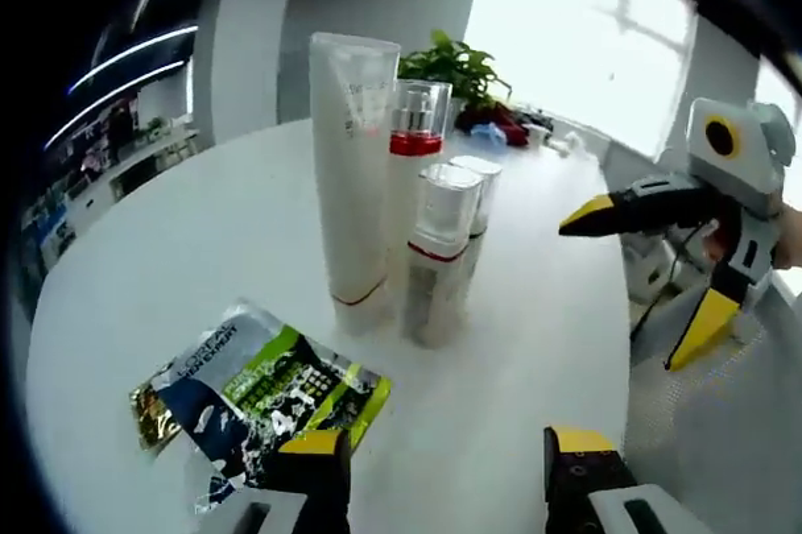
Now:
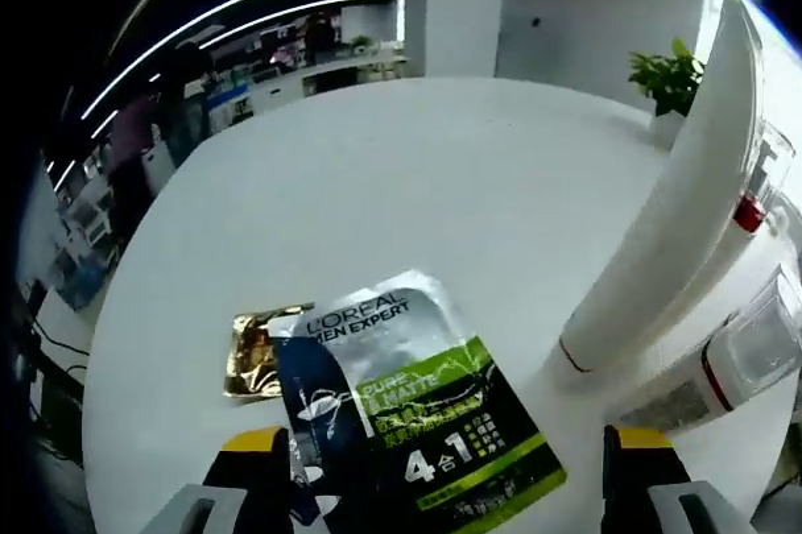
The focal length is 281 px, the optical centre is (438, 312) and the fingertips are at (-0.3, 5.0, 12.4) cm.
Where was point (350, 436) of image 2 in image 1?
[230, 425]
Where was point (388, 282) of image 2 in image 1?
[219, 319]
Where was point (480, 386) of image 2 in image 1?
[299, 352]
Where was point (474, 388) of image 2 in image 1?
[295, 355]
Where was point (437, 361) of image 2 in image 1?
[265, 351]
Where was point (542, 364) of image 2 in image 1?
[335, 320]
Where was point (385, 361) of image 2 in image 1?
[234, 367]
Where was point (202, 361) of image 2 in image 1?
[116, 438]
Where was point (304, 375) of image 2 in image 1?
[187, 403]
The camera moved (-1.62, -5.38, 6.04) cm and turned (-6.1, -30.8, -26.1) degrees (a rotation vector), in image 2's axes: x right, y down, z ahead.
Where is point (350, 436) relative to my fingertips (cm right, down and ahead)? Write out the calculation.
Match in image 1: (230, 425)
Lens distortion: too large to triangulate
Estimated depth ≈ 12.4 cm
Right of the camera ≈ -4.3 cm
Down from the camera ≈ 6.2 cm
Offset = (right, down, depth) - fingertips = (-4.3, 6.2, 12.4) - (-0.3, 5.0, 12.4) = (-4.0, 1.2, 0.0) cm
Between the fingers? maybe
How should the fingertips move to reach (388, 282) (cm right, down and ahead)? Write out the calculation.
Match in image 1: (219, 319)
Lens distortion: too large to triangulate
Estimated depth ≈ 18.4 cm
Right of the camera = (x - centre x) × depth / focal length = (388 - 438) × 18.4 / 281 = -3.3 cm
Down from the camera = (y - centre y) × depth / focal length = (282 - 312) × 18.4 / 281 = -2.0 cm
Offset = (right, down, depth) - fingertips = (-3.3, -2.0, 18.4) - (-0.3, 5.0, 12.4) = (-3.0, -7.0, 6.0) cm
Between the fingers? no
